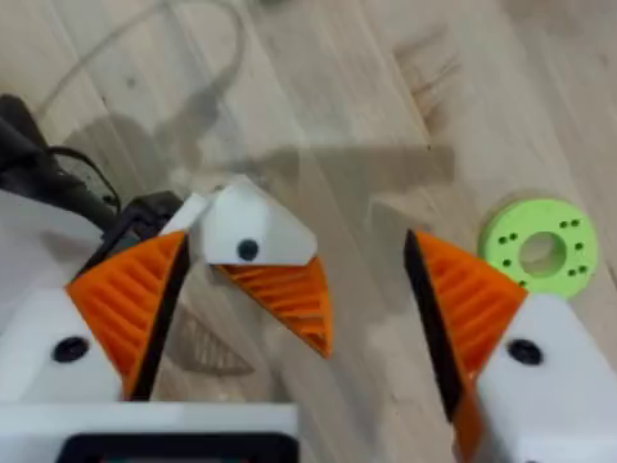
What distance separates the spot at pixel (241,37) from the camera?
0.375 m
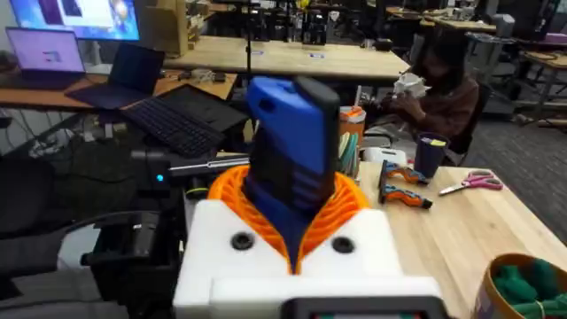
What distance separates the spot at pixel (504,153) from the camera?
2.704 m
